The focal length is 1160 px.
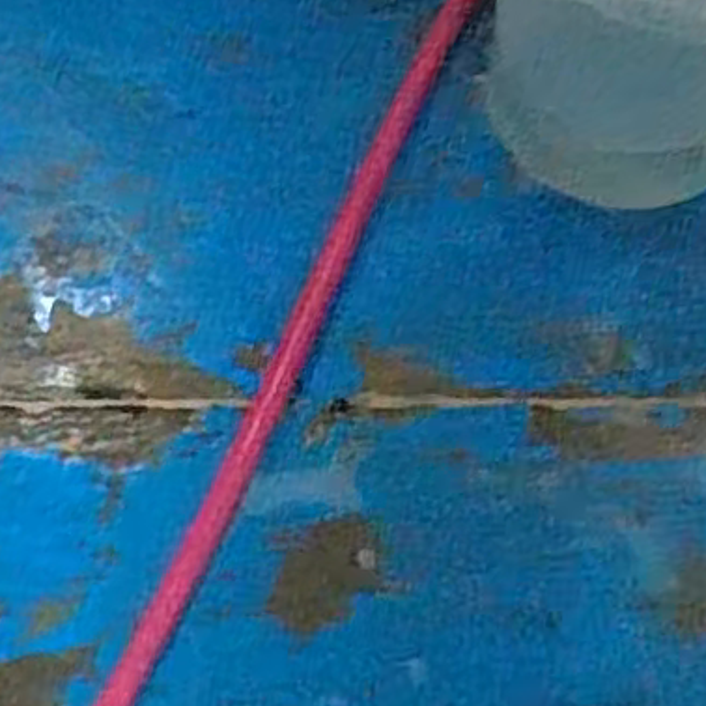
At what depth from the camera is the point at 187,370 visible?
90.0 centimetres

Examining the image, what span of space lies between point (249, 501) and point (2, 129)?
1.360 ft

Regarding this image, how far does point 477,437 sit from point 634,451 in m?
0.117

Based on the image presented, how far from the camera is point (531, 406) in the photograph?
89.0 centimetres

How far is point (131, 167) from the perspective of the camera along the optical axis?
3.293 feet

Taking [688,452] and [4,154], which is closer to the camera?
[688,452]

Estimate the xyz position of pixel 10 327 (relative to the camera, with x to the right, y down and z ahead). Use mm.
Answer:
(-267, -20, 911)

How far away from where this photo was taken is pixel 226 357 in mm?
904

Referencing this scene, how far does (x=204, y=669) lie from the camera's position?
0.807 m

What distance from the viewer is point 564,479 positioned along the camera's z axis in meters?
0.872

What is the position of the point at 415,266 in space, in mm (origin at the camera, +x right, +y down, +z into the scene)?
(51, -71, 941)

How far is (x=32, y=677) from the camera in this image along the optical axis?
804 mm

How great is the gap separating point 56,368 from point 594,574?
427 mm

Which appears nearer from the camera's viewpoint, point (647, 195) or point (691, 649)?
point (691, 649)

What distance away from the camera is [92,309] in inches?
36.35

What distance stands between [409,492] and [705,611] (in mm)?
223

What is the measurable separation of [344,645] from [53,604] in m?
0.204

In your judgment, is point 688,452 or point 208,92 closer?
point 688,452

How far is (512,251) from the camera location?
94.3 centimetres

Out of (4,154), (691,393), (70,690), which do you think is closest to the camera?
(70,690)

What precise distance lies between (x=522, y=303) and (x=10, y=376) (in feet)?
1.308

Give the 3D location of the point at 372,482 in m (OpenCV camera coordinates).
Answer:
(0.014, 0.095, 0.865)

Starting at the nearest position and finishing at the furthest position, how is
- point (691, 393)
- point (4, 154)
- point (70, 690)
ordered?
point (70, 690) < point (691, 393) < point (4, 154)
